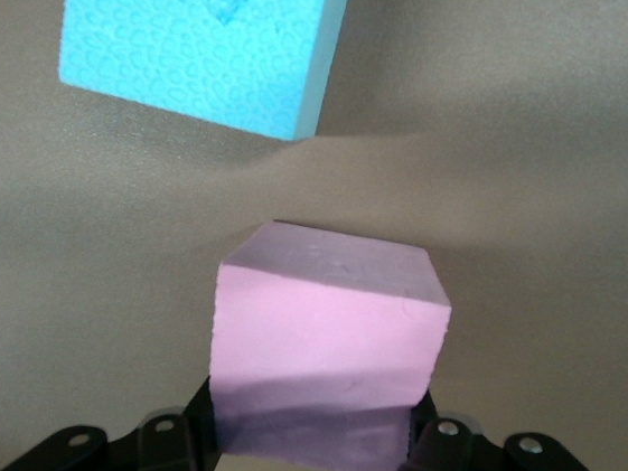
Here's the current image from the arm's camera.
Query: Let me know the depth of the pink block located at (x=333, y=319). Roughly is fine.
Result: 5 inches
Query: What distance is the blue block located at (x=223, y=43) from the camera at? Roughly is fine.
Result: 4 inches
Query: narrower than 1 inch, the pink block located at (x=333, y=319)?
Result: no
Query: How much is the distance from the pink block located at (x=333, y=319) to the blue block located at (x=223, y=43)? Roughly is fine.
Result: 3 inches
